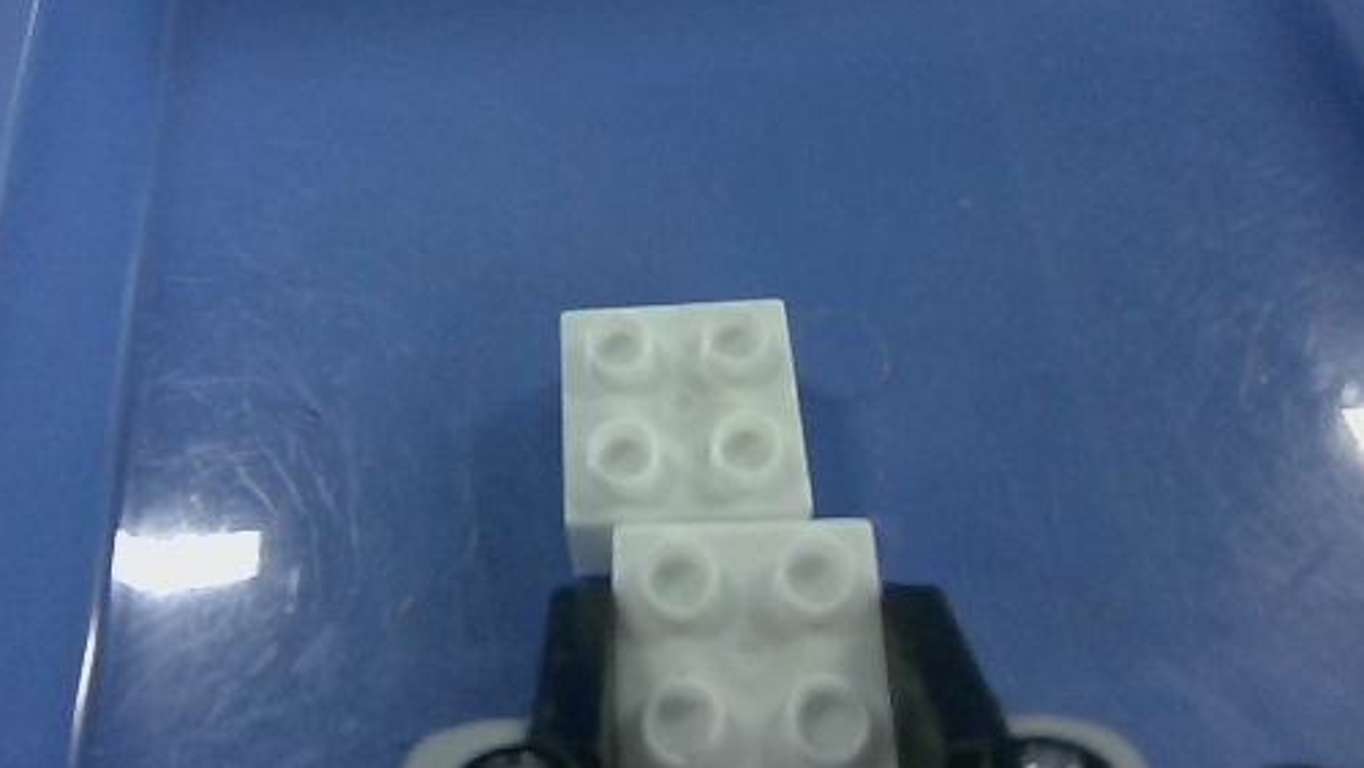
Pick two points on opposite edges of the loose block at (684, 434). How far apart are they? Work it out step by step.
Actual size: about 3.2 cm
Edge pixels: (563, 441), (802, 428)
Apparent size = sqrt((802 - 563)^2 + (441 - 428)^2) = 239 px
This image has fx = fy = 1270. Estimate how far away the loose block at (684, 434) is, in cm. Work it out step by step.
Distance = focal length * actual size / apparent size = 1270 * 3.2 / 239 = 17.0 cm
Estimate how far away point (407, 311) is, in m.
0.203
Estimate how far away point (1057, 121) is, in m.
0.225
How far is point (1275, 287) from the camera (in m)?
0.205
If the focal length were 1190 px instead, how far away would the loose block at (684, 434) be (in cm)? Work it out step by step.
Distance = focal length * actual size / apparent size = 1190 * 3.2 / 239 = 15.9 cm
